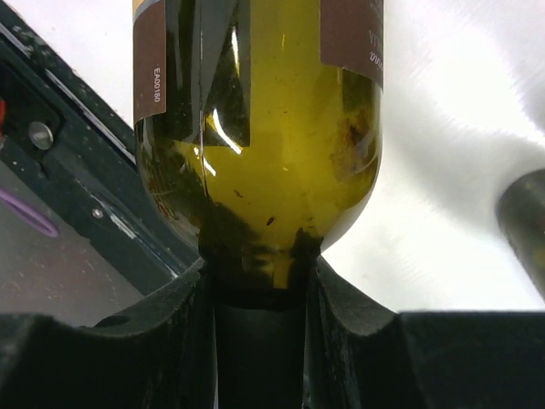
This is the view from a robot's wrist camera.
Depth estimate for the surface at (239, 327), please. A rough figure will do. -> That's 4in.
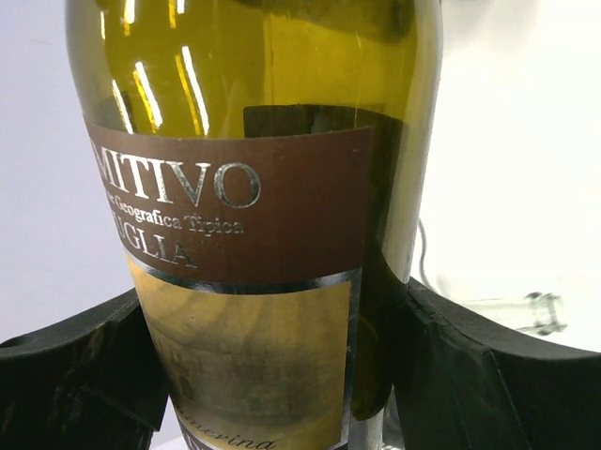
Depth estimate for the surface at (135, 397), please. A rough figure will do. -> That's 4in.
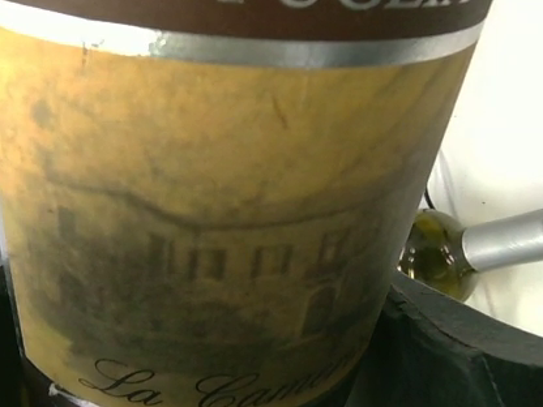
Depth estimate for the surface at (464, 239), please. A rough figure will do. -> That's 13in.
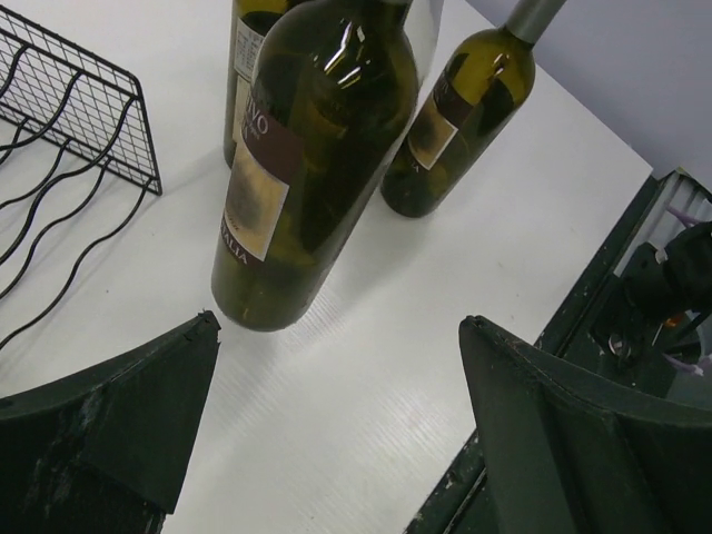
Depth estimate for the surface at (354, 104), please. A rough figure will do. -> That's 7in.
